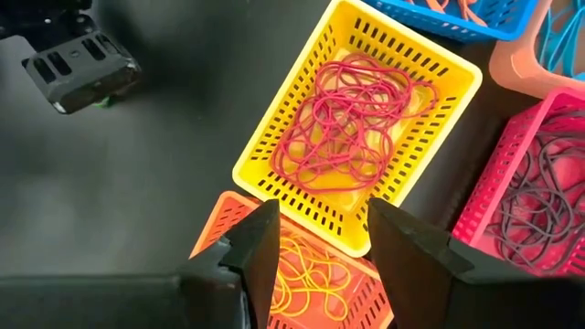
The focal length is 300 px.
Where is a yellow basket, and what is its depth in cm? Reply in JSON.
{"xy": [354, 28], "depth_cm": 22.6}
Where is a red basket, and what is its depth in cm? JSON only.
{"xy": [370, 314], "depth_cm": 23.1}
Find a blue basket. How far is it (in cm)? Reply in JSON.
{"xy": [506, 17], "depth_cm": 20.6}
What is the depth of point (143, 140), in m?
0.288
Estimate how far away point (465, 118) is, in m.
0.250
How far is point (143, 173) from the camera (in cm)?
29.1
